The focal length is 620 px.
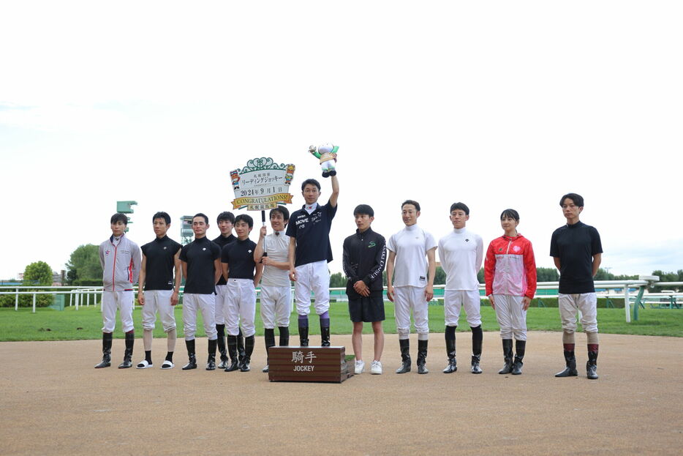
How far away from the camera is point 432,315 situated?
22031mm

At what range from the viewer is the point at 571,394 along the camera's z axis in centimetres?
580

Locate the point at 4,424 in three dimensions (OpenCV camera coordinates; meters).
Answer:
(-2.48, 1.44, 4.58)

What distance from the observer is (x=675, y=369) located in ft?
25.0

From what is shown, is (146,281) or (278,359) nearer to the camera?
(278,359)

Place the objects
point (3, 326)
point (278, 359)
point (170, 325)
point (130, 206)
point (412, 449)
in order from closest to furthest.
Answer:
point (412, 449)
point (278, 359)
point (170, 325)
point (3, 326)
point (130, 206)

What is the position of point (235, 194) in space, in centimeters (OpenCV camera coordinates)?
(-150, -47, 877)

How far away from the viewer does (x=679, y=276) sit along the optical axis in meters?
33.6

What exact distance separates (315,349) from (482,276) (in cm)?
2402

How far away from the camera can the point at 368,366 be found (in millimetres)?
8414

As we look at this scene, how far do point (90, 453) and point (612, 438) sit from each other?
10.8ft

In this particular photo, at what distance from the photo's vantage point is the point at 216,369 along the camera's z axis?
26.7 ft

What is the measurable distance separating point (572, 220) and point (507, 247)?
0.83m

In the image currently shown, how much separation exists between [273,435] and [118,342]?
29.9 feet

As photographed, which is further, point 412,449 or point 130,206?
point 130,206

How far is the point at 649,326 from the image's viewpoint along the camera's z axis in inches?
580

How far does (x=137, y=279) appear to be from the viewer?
881 centimetres

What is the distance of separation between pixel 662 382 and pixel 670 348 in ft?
14.2

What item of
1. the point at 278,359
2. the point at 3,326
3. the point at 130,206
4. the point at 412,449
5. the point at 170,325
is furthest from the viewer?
the point at 130,206

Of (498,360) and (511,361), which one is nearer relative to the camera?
(511,361)

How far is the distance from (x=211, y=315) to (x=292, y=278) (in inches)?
57.3

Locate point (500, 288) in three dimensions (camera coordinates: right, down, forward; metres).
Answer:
(1.99, 0.76, 7.78)

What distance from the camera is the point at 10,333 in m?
14.5
